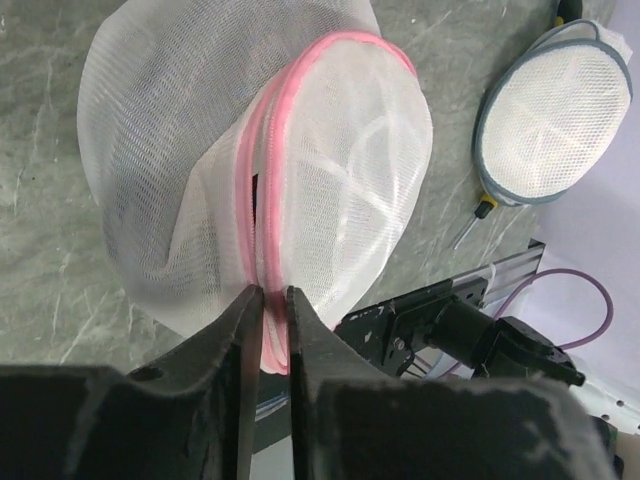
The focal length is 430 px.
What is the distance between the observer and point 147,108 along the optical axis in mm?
148

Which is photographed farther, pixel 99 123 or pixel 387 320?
pixel 387 320

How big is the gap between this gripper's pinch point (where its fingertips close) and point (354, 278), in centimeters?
3.9

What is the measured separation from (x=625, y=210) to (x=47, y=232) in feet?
2.291

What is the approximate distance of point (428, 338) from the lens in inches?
20.24

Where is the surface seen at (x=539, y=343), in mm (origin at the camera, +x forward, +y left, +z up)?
(431, -213, -101)

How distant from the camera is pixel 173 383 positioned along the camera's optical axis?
0.067m

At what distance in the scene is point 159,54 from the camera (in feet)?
0.483

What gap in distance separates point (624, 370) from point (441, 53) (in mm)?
568

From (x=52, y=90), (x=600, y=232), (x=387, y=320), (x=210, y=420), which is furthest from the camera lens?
(x=600, y=232)

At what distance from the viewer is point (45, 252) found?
207mm

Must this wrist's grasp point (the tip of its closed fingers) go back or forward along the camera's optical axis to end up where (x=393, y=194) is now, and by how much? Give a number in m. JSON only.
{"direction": "forward", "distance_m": 0.031}

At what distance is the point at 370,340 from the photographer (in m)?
0.453

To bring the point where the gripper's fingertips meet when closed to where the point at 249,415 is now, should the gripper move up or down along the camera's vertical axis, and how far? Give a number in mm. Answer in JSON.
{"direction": "down", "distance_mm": 28}

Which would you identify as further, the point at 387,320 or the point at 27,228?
the point at 387,320

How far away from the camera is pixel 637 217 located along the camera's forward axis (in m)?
0.614

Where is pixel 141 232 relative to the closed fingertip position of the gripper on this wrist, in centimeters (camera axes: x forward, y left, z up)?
(0.4, 4.9, 2.1)

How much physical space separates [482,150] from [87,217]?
1.207 ft

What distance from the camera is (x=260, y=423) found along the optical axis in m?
0.372

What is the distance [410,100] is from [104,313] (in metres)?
0.199

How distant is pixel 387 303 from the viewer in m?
0.448

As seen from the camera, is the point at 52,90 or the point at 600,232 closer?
the point at 52,90

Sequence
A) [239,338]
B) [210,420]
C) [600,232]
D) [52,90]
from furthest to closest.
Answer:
[600,232] → [52,90] → [239,338] → [210,420]

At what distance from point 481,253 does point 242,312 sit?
506mm

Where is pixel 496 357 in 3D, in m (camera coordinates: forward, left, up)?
(0.448, -0.178, -0.119)

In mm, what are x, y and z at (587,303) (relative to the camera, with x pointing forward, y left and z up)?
(676, -404, -96)

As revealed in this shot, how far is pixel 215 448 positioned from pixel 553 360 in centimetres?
43.4
